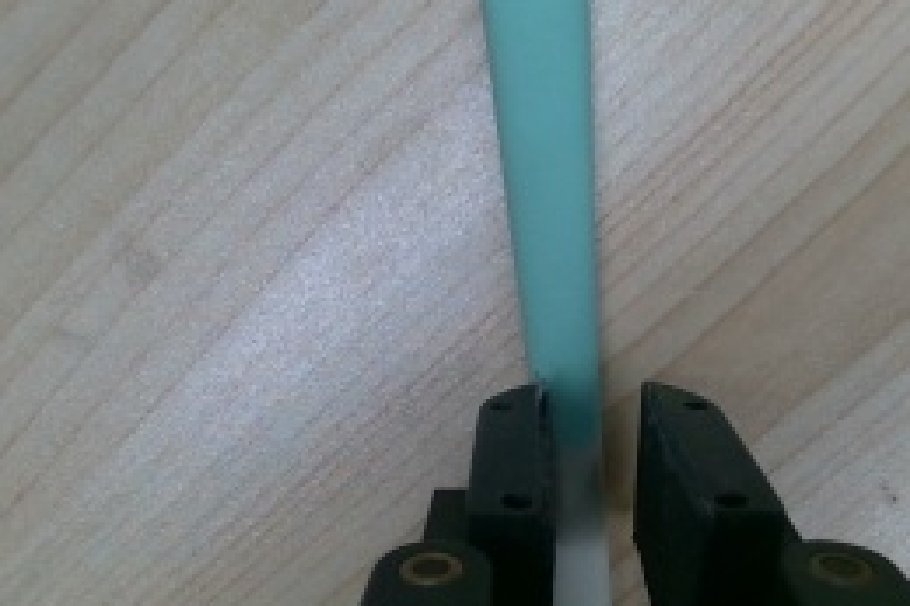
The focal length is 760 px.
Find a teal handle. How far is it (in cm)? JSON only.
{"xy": [547, 43], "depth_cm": 10.0}
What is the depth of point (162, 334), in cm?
11.4
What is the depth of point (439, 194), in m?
0.11
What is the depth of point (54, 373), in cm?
11.6
